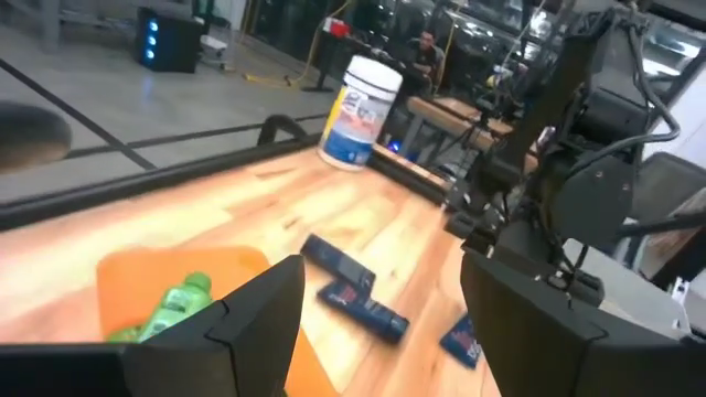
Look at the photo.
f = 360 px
Please state the horizontal and vertical adjustment that aligns the gripper's axis with the cap at <196, 280>. Measure in cm. A rough figure will do. Answer in JSON. Count left and down as positive.

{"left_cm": 14, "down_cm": 10}

Where is the dark navy tube at <376, 318> vertically relative to where my hand is pointing, in the wrist camera image in cm? A rough figure will do. Answer in JSON. Positive means down.

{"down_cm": 19}

How far is the cap at <196, 280> in front of your fingers, counting only the gripper's forward direction in cm? A rough figure will do. Answer in JSON.

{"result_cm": 16}

What forward distance along the gripper's axis separates the fingertips from the dark navy tube at <376, 318> in cm? A rough figure will do. Answer in JSON.

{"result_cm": 22}

